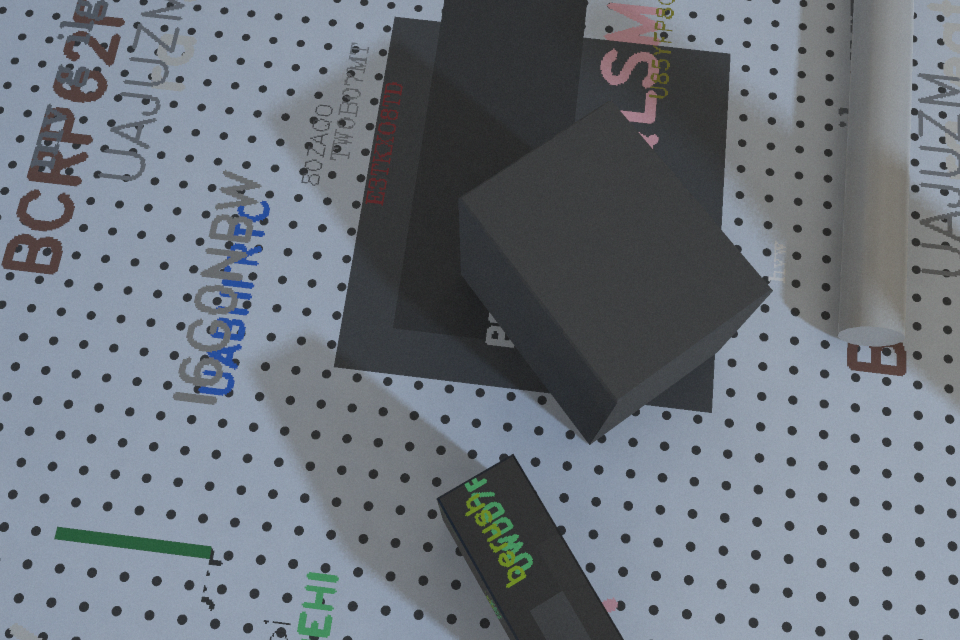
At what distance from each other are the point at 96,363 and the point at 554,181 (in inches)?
7.96

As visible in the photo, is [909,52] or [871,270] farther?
[909,52]

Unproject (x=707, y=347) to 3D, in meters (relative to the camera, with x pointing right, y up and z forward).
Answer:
(0.082, -0.010, 0.347)

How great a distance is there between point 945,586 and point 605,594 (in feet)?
0.427

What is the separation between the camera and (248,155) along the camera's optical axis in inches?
16.58

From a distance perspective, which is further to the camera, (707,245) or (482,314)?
(482,314)

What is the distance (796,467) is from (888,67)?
17.3cm

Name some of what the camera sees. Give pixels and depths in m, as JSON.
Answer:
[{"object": "box", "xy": [603, 269], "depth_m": 0.323}]

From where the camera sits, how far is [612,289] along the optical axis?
0.321m

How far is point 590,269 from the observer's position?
1.061 ft

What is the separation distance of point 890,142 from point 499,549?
237 mm

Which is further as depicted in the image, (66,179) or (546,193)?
(66,179)

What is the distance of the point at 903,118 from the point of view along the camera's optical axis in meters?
0.402

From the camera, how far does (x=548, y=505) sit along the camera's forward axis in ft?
1.237

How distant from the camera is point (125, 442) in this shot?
38.3 centimetres

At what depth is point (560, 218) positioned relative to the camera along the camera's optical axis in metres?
0.329

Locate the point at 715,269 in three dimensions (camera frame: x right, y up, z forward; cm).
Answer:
(7.9, 1.7, 32.4)

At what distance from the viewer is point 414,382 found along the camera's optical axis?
391 mm
